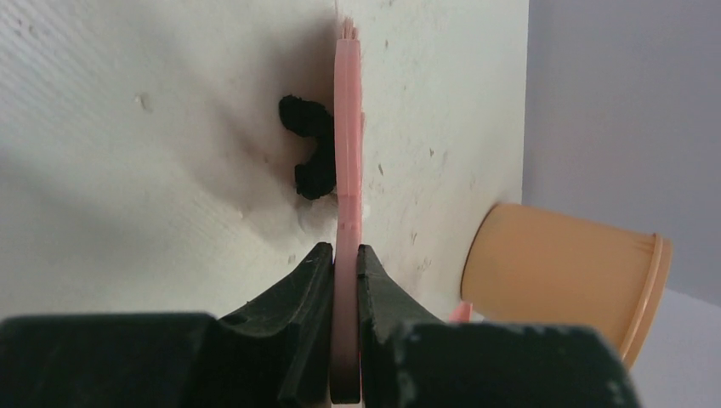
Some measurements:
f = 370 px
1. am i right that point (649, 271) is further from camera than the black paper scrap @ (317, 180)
yes
